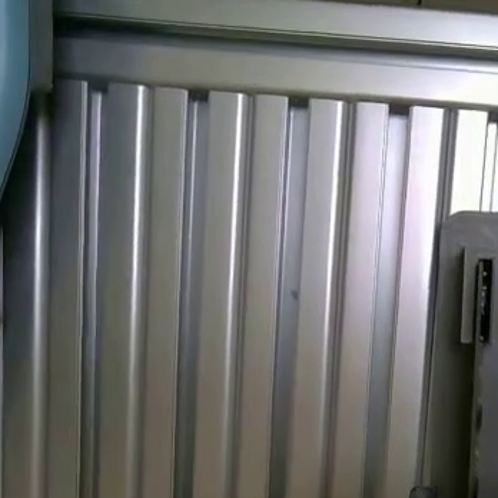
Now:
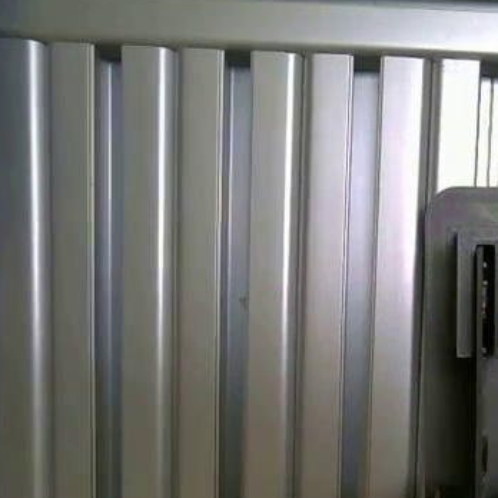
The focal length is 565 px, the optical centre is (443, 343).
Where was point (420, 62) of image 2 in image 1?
[441, 111]
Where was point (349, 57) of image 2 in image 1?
[385, 106]
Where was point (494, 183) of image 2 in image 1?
[495, 207]
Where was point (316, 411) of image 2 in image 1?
[350, 381]
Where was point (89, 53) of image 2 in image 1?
[183, 97]
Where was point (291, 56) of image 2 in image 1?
[340, 103]
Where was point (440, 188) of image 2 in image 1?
[452, 210]
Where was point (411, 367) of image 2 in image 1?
[425, 349]
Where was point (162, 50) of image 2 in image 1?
[240, 96]
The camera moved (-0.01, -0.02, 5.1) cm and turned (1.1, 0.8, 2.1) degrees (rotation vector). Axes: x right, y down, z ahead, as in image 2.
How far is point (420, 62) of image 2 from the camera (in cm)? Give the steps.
In image 1: (441, 111)
Lens distortion: small
Corrected for the turn = (441, 111) rotated by (-1.1, -0.8, -2.1) degrees = (425, 124)
Parallax in y = 124 - 62 = 62 px
Pixels from centre = 124 - 343 = -219 px
Depth = (focal length · move down - pixels from centre · move ahead) / parallax = (565 · (-0.02) - (-219) · 5.1) / 62 = (-11.3 - (-1116.9)) / 62 = 1105.6 / 62 = 17.8 cm
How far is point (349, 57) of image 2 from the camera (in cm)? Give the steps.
In image 1: (385, 106)
Lens distortion: small
Corrected for the turn = (385, 106) rotated by (-1.1, -0.8, -2.1) degrees = (369, 121)
Parallax in y = 121 - 57 = 64 px
Pixels from centre = 121 - 343 = -222 px
Depth = (focal length · move down - pixels from centre · move ahead) / parallax = (565 · (-0.02) - (-222) · 5.1) / 64 = (-11.3 - (-1132.2)) / 64 = 1120.9 / 64 = 17.5 cm
